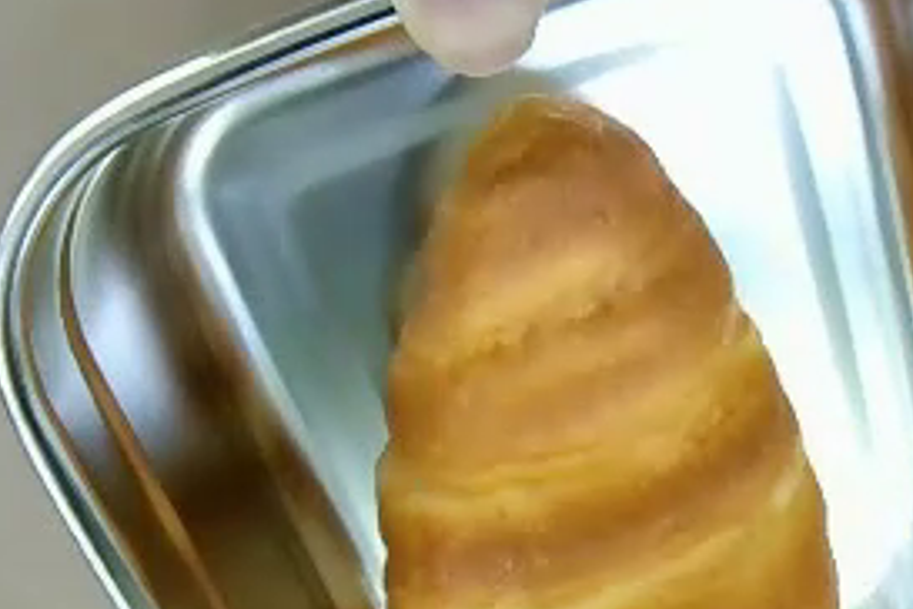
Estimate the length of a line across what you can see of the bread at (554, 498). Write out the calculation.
Real size ≈ 6.0 cm
Edges: (379, 498), (821, 498)
Apparent size = 821 − 379 = 442 px
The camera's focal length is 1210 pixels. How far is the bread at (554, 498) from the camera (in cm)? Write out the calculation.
Depth = focal length × real size ÷ apparent size = 1210 × 6.0 ÷ 442 = 16.4 cm
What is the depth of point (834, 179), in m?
0.179
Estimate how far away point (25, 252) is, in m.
0.114
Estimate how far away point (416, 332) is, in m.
0.156
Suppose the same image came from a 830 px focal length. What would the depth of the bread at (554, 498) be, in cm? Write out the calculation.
Depth = focal length × real size ÷ apparent size = 830 × 6.0 ÷ 442 = 11.3 cm
